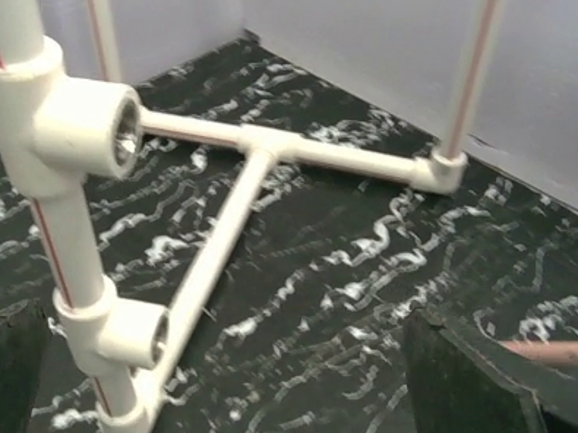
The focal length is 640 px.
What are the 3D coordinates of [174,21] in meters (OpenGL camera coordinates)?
(-0.156, 0.264, -0.862)

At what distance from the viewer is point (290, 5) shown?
0.87m

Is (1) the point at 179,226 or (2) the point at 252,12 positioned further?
(2) the point at 252,12

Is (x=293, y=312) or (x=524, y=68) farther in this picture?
(x=524, y=68)

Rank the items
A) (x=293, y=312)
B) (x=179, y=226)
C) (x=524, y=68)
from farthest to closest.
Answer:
(x=524, y=68)
(x=179, y=226)
(x=293, y=312)

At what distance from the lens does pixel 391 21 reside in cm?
77.1

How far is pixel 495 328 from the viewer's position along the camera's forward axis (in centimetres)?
56.3

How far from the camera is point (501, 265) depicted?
24.38 inches

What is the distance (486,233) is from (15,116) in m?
0.52

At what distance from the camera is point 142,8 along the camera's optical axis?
2.666 ft

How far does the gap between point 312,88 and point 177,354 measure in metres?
0.45

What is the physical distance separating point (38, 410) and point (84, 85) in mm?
329

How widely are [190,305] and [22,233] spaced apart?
0.21 m

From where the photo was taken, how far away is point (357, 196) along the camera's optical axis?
0.68m

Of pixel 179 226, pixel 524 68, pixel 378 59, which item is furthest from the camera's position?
pixel 378 59

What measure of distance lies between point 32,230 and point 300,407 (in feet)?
1.07

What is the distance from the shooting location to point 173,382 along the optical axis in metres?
0.51

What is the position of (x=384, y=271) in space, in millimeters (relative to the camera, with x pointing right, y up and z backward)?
(89, -53, -607)

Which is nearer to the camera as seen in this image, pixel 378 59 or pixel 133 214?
pixel 133 214

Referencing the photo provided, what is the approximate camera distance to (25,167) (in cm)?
25.7

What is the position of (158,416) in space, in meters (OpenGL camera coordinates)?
(-0.101, -0.155, -0.480)

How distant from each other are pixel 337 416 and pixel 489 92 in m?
0.42

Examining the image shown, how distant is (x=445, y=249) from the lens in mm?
633
